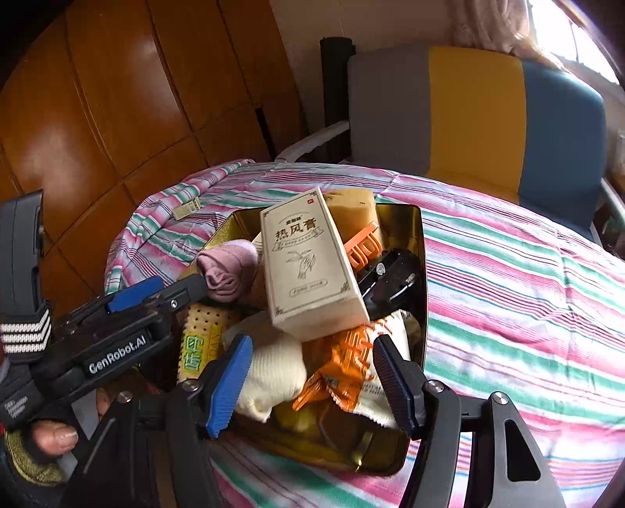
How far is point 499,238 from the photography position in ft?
0.857

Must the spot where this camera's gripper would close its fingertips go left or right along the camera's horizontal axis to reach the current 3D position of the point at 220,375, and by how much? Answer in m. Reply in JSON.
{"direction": "left", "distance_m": 0.037}

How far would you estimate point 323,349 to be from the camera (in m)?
0.159

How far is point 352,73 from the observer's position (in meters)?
0.760

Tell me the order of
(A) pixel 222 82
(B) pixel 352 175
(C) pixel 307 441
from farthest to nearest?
(A) pixel 222 82 > (B) pixel 352 175 > (C) pixel 307 441

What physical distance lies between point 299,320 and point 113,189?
98.8cm

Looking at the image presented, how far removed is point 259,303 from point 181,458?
0.156 meters

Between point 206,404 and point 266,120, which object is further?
point 266,120

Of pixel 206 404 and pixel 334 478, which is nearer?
pixel 206 404

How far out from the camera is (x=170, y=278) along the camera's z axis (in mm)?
372

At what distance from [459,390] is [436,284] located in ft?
0.395

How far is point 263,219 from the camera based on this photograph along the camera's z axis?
17.7 cm

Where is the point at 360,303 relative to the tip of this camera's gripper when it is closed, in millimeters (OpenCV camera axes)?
(26, -20, 4)

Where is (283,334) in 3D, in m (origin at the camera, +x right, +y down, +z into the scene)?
(-0.019, 0.039, 0.153)

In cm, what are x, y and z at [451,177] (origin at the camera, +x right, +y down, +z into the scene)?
(53.5, -37.1, 75.1)

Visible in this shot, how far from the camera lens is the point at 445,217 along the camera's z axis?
0.311 metres

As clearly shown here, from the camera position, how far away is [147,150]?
70.8cm

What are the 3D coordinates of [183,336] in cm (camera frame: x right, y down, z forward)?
(-11.2, 5.4, 18.5)

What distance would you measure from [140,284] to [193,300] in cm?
7.2

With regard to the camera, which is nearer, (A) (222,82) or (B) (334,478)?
(B) (334,478)

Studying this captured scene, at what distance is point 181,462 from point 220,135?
4.042 feet

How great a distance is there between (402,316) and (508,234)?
25.0 cm

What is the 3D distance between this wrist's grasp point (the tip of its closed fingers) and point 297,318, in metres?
0.015

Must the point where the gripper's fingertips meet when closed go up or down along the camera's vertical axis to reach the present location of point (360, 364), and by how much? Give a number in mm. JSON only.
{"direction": "down", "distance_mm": 20}

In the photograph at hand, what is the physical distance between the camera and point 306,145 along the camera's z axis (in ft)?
2.588

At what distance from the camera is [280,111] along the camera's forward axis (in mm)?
1169

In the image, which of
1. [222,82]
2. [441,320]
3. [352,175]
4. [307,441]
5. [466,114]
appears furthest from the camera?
[222,82]
